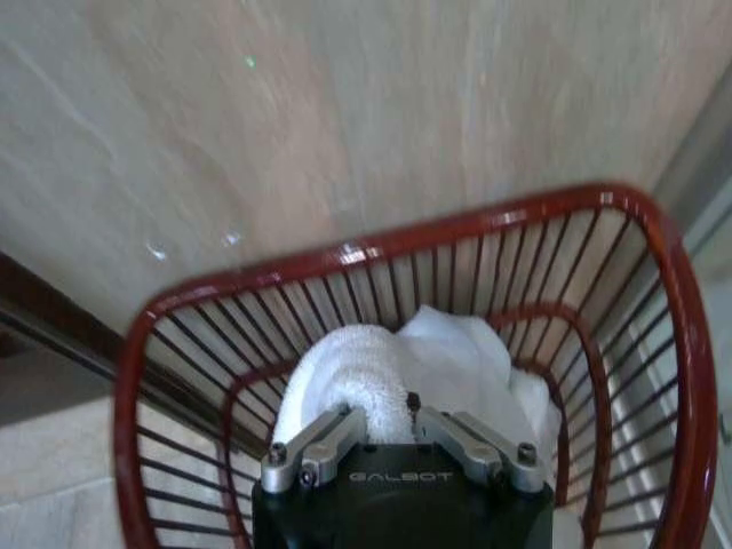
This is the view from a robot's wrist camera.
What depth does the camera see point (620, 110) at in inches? About 8.7 in.
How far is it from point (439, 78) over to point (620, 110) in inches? About 4.7 in.
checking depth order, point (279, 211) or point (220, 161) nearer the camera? Point (220, 161).
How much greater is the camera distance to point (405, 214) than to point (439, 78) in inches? About 2.8 in.
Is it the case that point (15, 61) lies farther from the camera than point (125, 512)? No.
